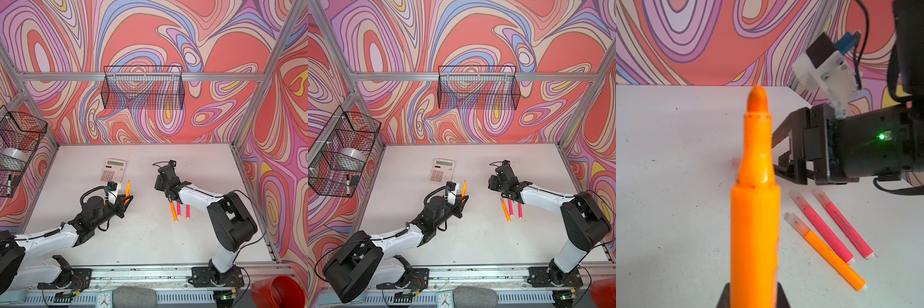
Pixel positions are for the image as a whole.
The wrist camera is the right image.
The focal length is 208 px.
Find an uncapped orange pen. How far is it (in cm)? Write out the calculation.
Position in the image: (755, 221)
Edges: (730, 226), (779, 227)
Size in pixels = √((779 − 730)² + (227 − 226)²) = 49 px
Actual size ≈ 1.5 cm
Distance from the camera = focal length × actual size / size in pixels = 208 × 1.5 / 49 = 6.4 cm
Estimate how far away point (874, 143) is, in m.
0.178
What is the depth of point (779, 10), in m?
0.582
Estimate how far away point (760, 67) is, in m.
0.667
